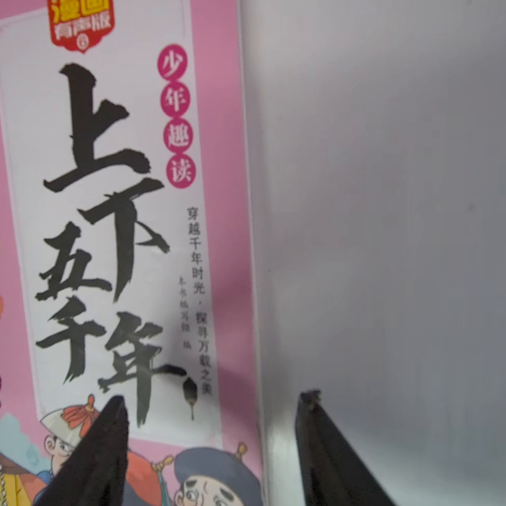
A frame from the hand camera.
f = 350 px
left or right to line up w/ the pink cartoon book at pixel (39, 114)? Reply in plain English. -> Left!
Is the pink cartoon book still farther away than 10 cm along the line the tool tip is pointing? Reply YES or NO. -> NO
Looking at the wrist camera feed, what's the up/down separation between the pink cartoon book and the gripper's pointing line? Reply in plain English. -> Target offset 6.5 cm up.
